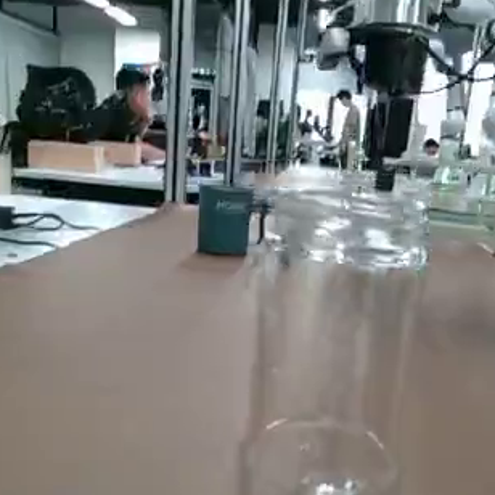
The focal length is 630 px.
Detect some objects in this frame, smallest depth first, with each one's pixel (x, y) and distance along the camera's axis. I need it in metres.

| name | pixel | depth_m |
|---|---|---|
| dark green mug | [225, 211] | 0.931 |
| wooden box | [40, 153] | 2.285 |

